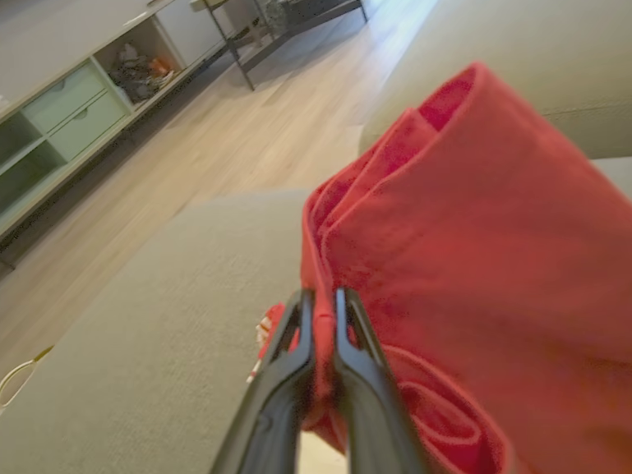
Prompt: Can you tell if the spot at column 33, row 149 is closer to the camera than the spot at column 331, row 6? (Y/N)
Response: Y.

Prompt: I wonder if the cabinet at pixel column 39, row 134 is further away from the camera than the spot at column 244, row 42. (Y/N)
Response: N.

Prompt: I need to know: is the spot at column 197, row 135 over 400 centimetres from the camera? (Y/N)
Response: N.

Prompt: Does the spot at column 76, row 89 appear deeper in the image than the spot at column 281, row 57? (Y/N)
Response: N.

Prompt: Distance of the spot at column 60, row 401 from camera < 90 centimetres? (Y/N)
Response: Y.

